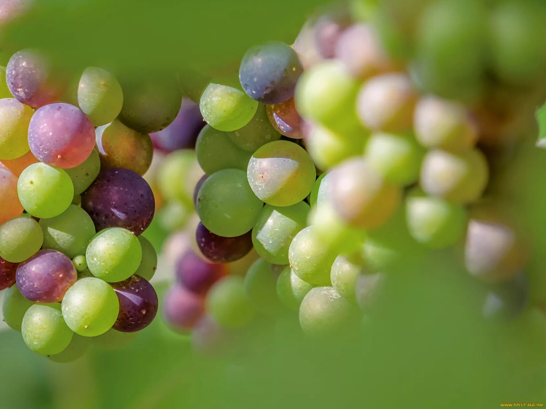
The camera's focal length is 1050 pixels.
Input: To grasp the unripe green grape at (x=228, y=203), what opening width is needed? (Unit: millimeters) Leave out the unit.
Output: 14
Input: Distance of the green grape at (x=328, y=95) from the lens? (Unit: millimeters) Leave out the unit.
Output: 173
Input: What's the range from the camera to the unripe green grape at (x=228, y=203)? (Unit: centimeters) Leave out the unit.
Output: 21.3
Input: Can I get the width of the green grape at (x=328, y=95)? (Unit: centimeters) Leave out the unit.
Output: 1.1
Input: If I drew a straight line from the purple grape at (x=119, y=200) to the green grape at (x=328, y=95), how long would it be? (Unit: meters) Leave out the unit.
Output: 0.052
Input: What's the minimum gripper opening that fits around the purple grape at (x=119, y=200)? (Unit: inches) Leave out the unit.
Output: 0.6
